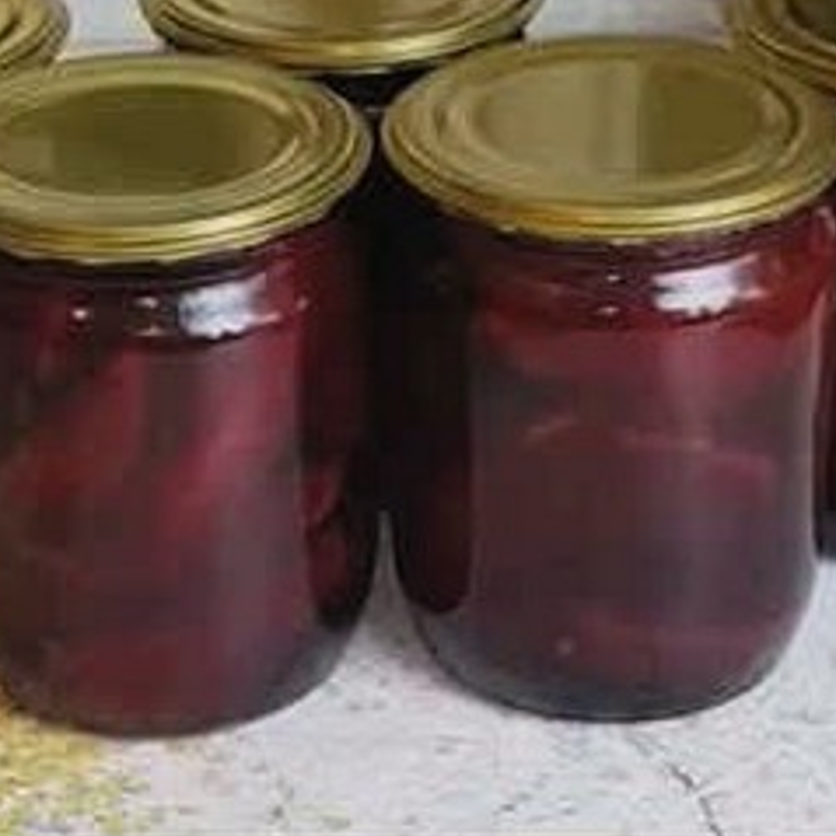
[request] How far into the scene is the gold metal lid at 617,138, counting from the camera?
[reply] Roughly 0.945 meters.
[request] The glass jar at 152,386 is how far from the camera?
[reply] Roughly 0.927 meters.
